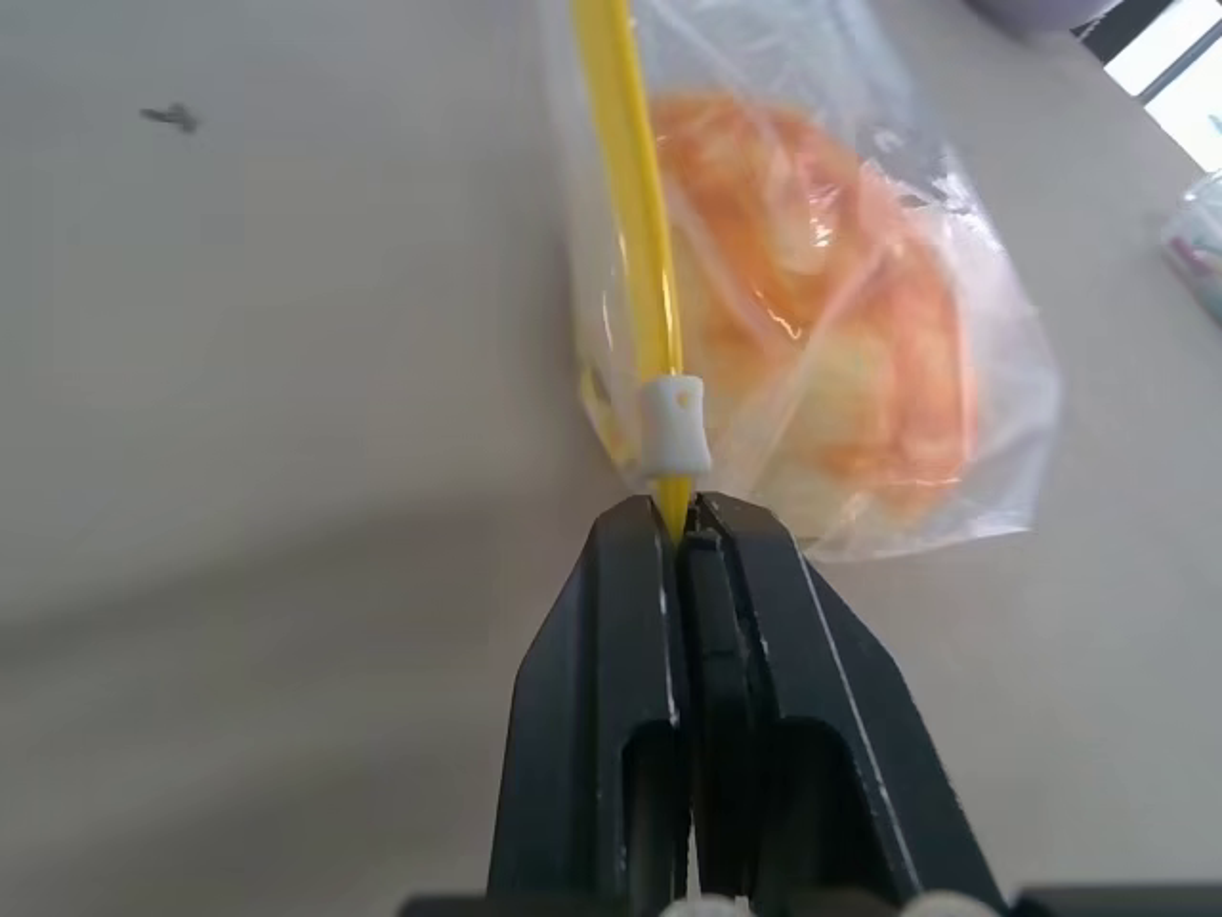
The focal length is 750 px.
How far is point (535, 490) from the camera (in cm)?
12.7
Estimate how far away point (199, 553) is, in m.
0.099
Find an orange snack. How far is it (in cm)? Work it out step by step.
Location: (816, 297)
Opposite edges: (781, 108), (857, 512)
Size in the image = √((857 - 781)² + (512 - 108)²) = 411 px
Real size ≈ 8.0 cm
Distance = focal length · real size / size in the image = 750 · 8.0 / 411 = 14.6 cm
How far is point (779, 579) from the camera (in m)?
0.071
